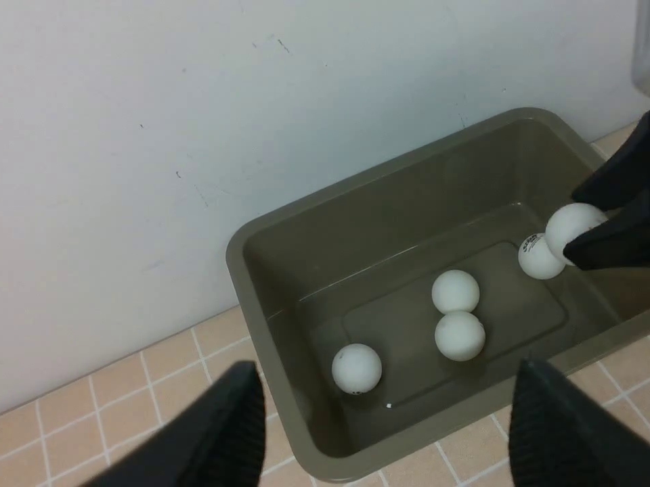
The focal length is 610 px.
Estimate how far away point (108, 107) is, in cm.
37.2
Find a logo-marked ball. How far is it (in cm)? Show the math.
Pixel: (537, 257)
Edges: (524, 239), (552, 278)
Size in the image = √((552 − 524)² + (278 − 239)²) = 48 px
True size ≈ 4.0 cm
Distance = focal length × true size ÷ size in the image = 610 × 4.0 ÷ 48 = 50.8 cm
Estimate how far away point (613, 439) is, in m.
0.086
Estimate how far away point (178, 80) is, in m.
0.379
